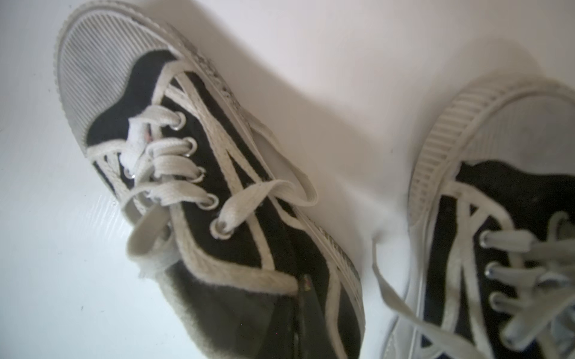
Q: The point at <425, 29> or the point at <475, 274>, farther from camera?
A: The point at <425, 29>.
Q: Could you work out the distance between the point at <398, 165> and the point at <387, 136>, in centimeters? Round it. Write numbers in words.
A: Two centimetres.
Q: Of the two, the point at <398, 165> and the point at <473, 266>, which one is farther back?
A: The point at <398, 165>.
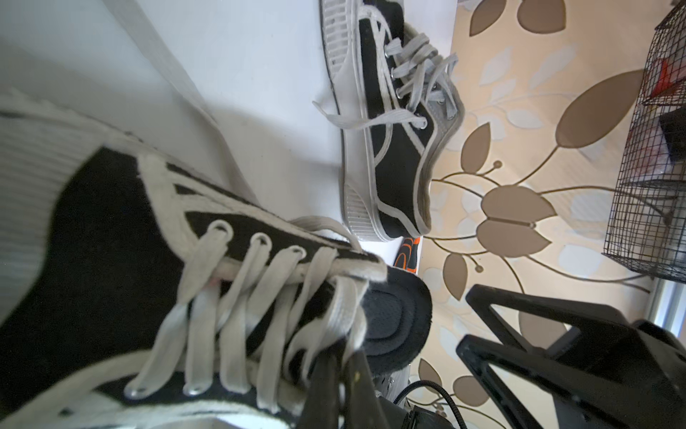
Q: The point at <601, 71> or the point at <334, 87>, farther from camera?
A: The point at <601, 71>.
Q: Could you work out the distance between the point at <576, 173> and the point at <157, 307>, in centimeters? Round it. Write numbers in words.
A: Sixty-six centimetres.
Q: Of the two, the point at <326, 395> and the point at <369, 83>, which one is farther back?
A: The point at <369, 83>.
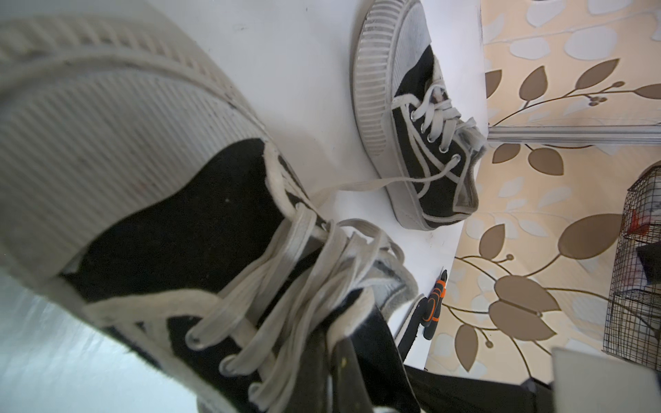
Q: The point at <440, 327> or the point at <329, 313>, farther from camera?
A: The point at <440, 327>.
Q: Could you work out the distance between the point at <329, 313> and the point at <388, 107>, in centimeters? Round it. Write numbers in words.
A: Fifteen centimetres.
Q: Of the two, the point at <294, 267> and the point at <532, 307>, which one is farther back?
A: The point at <532, 307>.
